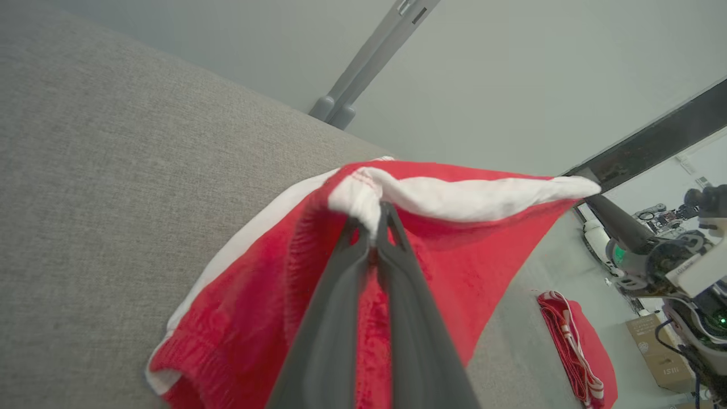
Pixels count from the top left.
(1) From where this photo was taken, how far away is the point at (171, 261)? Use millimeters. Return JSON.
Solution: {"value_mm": 146}
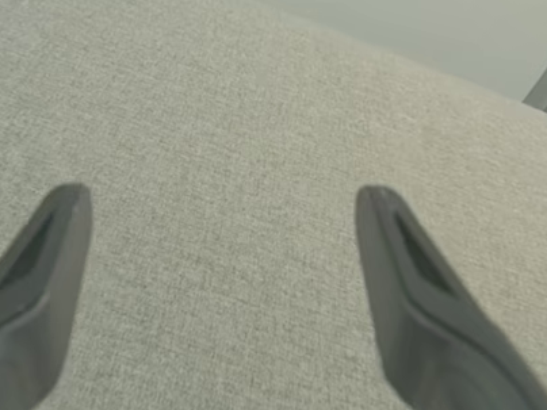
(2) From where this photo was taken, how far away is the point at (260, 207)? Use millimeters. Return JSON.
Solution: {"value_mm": 276}
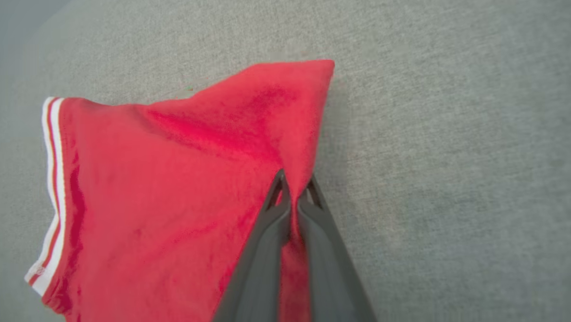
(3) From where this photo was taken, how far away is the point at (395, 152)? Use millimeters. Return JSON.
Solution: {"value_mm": 118}
